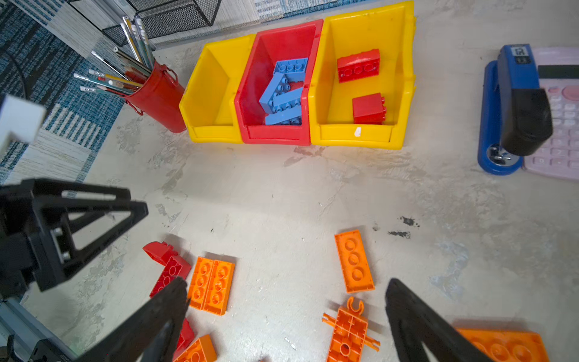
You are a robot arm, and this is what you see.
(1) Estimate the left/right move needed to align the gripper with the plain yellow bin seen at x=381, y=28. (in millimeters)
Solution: Right: 142 millimeters
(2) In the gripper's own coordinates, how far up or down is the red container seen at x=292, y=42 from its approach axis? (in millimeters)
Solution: Up: 126 millimeters
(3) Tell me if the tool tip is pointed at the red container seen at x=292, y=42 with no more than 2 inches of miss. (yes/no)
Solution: No
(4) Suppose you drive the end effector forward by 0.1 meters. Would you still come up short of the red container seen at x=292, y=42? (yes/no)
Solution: Yes
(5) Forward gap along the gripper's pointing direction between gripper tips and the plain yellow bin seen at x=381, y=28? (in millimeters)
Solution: Around 293 millimeters
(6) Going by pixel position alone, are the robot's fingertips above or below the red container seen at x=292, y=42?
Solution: Below
